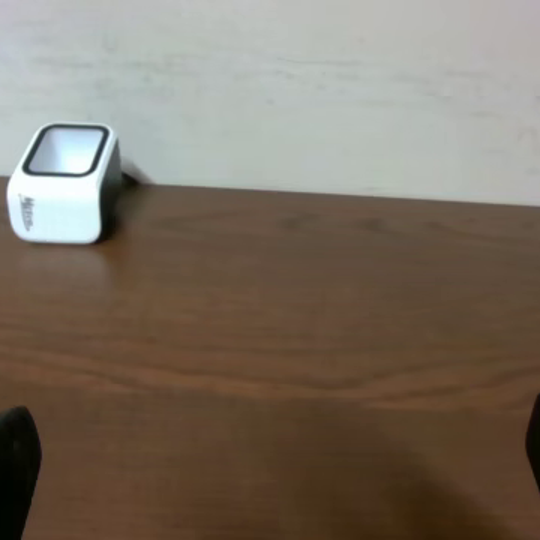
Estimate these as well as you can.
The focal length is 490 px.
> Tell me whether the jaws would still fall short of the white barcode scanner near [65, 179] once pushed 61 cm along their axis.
no
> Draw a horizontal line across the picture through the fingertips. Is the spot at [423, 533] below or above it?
below
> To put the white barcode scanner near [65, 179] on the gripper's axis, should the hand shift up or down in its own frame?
down
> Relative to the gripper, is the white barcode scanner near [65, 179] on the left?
yes
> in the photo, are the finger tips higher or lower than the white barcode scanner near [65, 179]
lower
